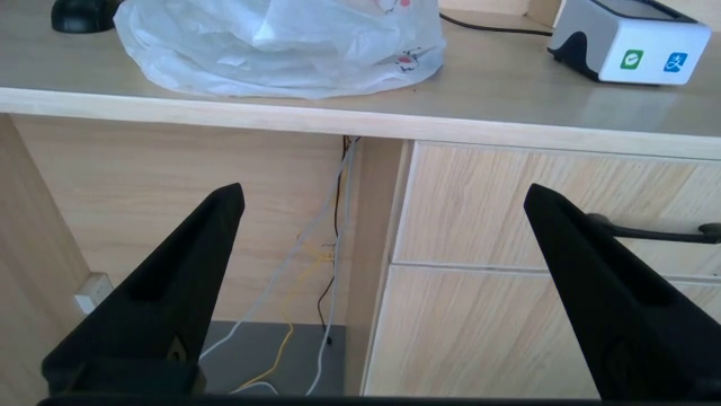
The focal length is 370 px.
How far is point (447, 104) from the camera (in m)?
0.29
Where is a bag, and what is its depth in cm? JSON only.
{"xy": [286, 49], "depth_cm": 24.2}
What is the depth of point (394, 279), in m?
0.38
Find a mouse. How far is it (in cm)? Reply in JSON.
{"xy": [79, 16], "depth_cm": 36.1}
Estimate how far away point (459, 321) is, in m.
0.42
